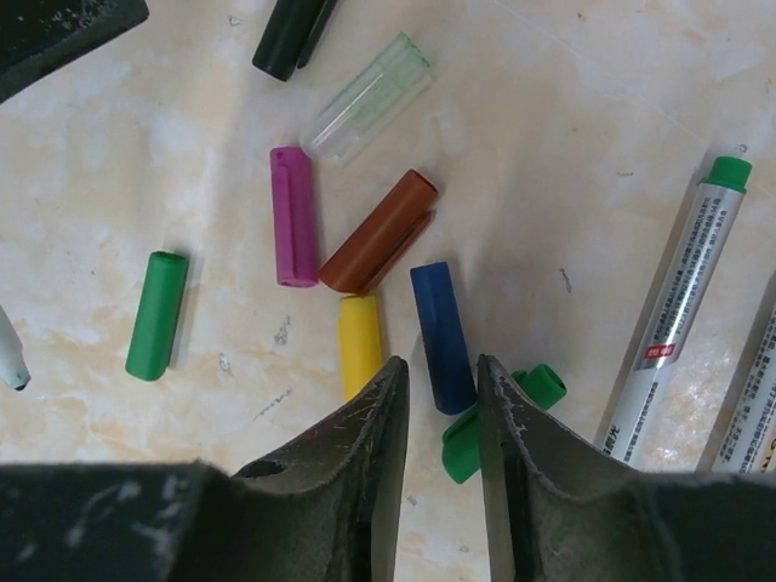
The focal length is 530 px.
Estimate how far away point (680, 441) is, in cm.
14.6
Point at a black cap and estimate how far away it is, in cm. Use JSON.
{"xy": [277, 55], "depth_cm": 15.0}
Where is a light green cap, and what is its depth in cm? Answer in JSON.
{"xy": [730, 170], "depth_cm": 12.8}
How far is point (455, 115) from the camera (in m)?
0.149
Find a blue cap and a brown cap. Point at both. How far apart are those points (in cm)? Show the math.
Blue cap: at (451, 378), depth: about 14.9 cm
Brown cap: at (383, 237), depth: about 14.9 cm
Gap in the image plane: about 4.5 cm
Depth gap = 14.9 - 14.9 = 0.0 cm
Straight-line distance = sqrt(gap in the image plane^2 + depth gap^2) = sqrt(4.5^2 + 0.0^2) = 4.5 cm
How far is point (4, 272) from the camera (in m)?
0.192
